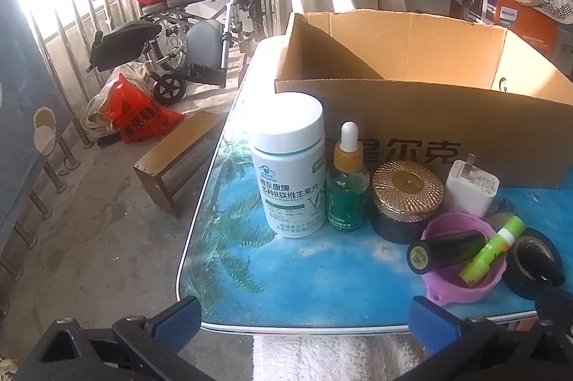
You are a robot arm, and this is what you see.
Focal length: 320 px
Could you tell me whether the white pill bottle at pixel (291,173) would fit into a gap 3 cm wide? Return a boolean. false
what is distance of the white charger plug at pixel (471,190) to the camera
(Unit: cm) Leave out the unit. 23
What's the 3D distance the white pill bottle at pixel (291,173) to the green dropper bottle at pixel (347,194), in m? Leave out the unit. 0.05
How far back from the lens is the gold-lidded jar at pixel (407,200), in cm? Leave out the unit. 23
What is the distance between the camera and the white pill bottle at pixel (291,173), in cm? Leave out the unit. 21
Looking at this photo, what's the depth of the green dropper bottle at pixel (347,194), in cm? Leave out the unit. 23
